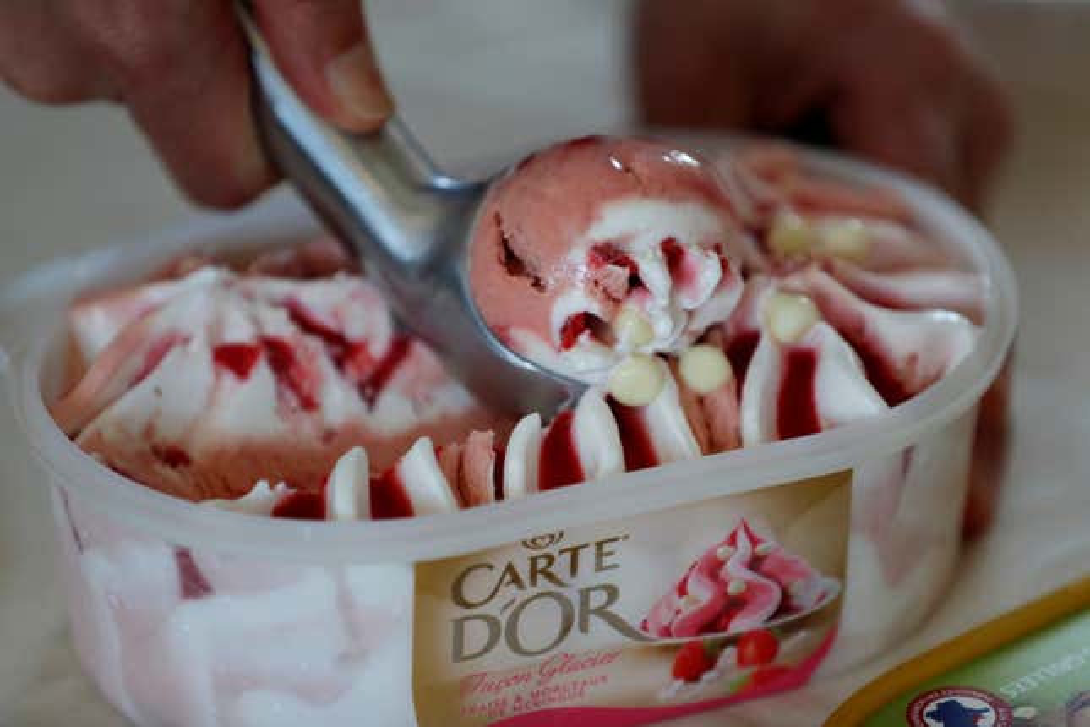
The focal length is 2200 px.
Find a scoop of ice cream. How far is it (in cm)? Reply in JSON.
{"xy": [605, 252], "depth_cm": 39.2}
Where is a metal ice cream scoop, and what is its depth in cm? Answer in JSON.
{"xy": [403, 234], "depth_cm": 42.3}
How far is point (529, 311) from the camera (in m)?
0.398
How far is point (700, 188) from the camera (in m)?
0.400
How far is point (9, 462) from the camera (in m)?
0.476
